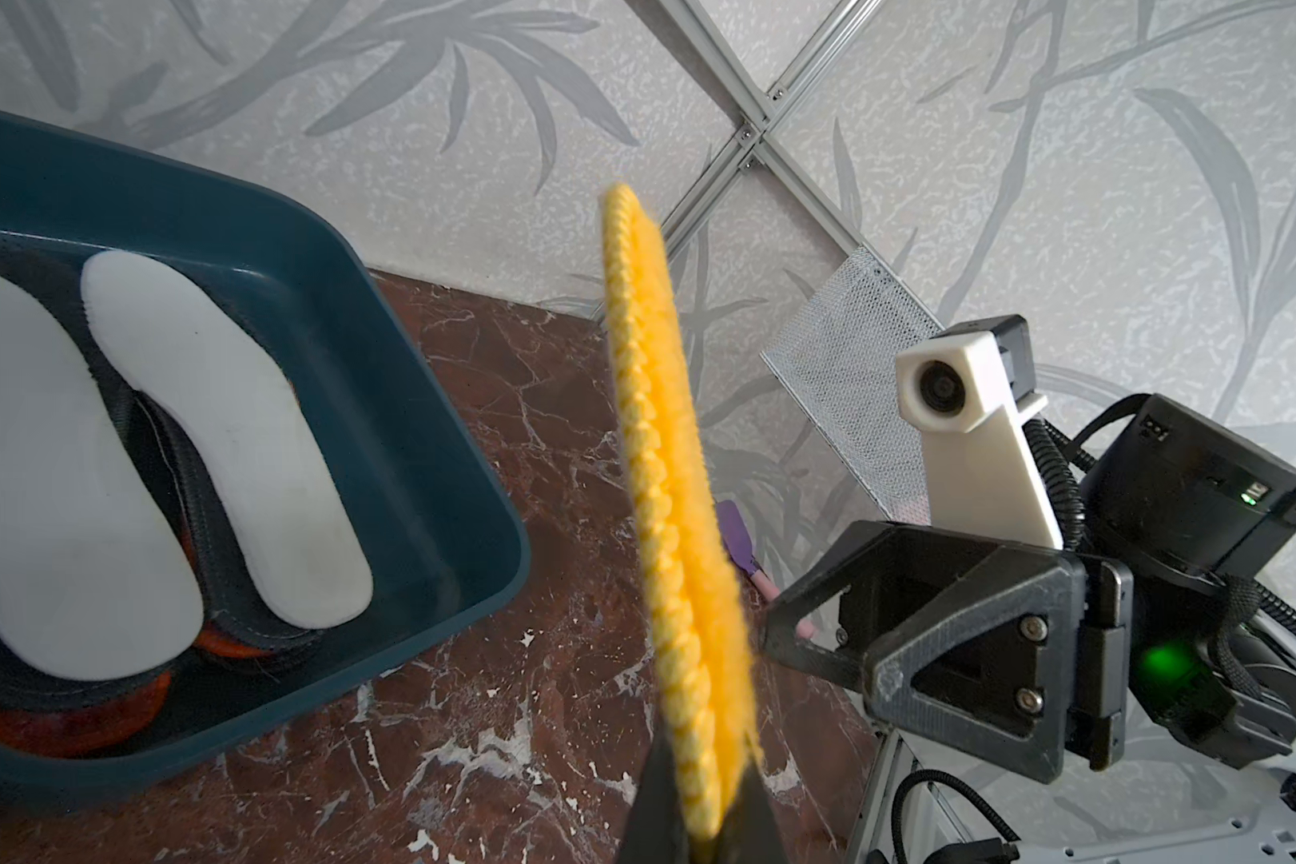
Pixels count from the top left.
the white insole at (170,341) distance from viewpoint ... 29.7 cm
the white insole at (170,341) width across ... 6.4 cm
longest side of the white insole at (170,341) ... 23.6 cm
